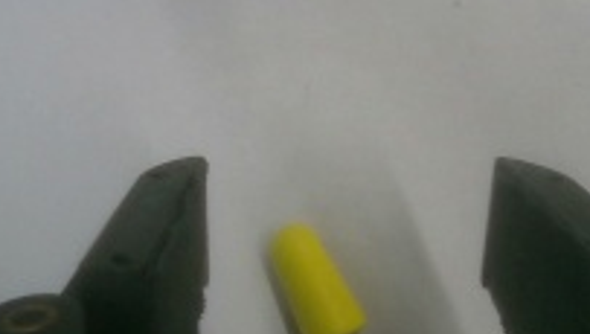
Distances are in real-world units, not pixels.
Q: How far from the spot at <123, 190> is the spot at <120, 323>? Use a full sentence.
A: Measured point to point, the spot at <120, 323> and the spot at <123, 190> are 70 mm apart.
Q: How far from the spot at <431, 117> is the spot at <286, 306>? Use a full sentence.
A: Measured point to point, the spot at <286, 306> and the spot at <431, 117> are 51 mm apart.
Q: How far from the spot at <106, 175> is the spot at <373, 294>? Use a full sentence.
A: Measured point to point, the spot at <373, 294> and the spot at <106, 175> are 62 mm apart.
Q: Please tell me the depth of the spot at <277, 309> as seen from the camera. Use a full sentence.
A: In camera coordinates, the spot at <277, 309> has a depth of 127 mm.
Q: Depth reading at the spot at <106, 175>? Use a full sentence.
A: In this image, the depth of the spot at <106, 175> is roughly 137 mm.
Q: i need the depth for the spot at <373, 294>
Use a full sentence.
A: Measured from the camera, the spot at <373, 294> is 128 mm away.
